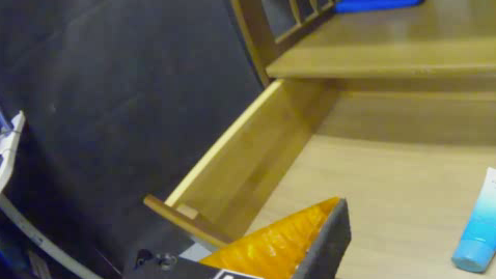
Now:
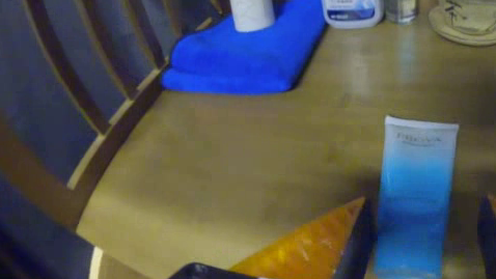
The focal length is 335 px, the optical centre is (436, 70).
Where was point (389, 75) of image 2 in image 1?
[471, 5]
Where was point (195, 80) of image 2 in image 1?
[355, 5]
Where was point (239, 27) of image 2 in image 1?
out of view
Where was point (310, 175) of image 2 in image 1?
[434, 24]
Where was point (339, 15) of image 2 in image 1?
out of view
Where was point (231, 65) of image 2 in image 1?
out of view
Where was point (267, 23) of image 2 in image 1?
out of view
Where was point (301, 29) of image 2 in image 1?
out of view
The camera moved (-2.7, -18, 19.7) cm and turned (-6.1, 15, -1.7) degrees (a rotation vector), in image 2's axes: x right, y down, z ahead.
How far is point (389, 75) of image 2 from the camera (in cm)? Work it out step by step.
Same point in image 1: (471, 5)
Lens distortion: too large to triangulate
Depth ≈ 26.9 cm
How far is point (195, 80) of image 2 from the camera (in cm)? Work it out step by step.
Same point in image 1: (355, 5)
Lens distortion: too large to triangulate
Depth ≈ 23.3 cm
